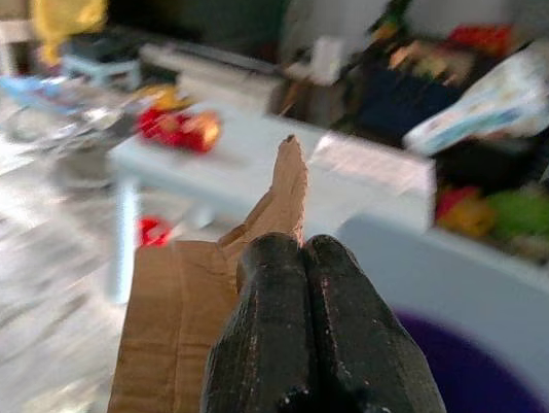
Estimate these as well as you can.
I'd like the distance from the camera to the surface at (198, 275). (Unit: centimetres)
16.3 centimetres
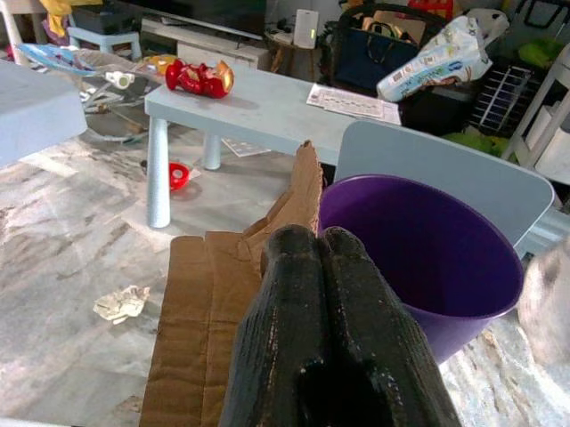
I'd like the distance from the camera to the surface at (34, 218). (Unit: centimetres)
119.1 centimetres
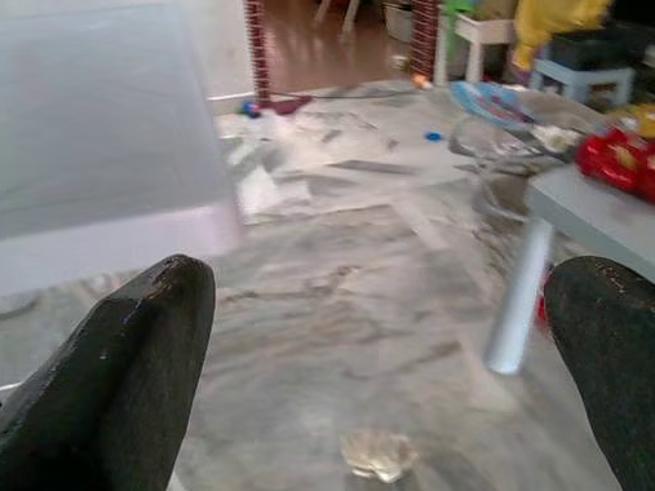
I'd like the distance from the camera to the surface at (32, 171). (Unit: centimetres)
43.8 centimetres
